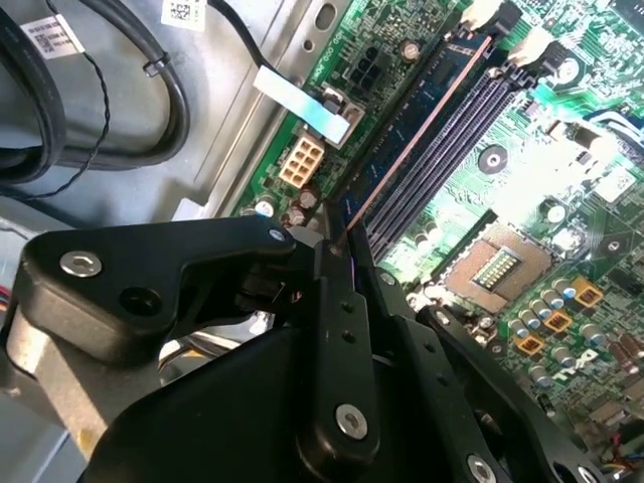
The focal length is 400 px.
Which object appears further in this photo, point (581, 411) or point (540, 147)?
point (581, 411)

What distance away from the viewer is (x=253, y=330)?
8.58 inches

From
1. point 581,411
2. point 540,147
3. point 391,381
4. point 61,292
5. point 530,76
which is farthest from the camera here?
point 581,411

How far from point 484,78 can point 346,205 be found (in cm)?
6.7

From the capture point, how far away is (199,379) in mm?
67

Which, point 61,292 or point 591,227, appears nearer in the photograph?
point 61,292

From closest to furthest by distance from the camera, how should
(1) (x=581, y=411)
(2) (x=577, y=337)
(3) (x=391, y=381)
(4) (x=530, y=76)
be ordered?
(3) (x=391, y=381) < (4) (x=530, y=76) < (2) (x=577, y=337) < (1) (x=581, y=411)

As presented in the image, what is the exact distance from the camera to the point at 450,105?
146 mm

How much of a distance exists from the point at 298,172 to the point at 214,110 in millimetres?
47

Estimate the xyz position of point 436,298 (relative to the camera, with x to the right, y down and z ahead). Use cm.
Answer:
(5.6, 2.8, 19.2)

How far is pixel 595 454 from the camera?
213 mm

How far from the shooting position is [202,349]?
8.35 inches

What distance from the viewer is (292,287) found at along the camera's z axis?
0.365 ft

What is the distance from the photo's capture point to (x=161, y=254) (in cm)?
8.2

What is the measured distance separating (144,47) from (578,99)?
0.162 m

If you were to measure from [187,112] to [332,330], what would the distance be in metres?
0.121

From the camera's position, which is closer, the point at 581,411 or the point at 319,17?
the point at 319,17

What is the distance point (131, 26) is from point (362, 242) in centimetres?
11.1

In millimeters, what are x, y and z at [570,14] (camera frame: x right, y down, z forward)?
(86, -78, 136)

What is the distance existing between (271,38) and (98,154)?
85mm

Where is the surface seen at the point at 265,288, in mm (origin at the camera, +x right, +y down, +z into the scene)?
(-15, 13, 109)

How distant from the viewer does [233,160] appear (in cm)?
17.2

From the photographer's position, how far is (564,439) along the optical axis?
0.282 feet
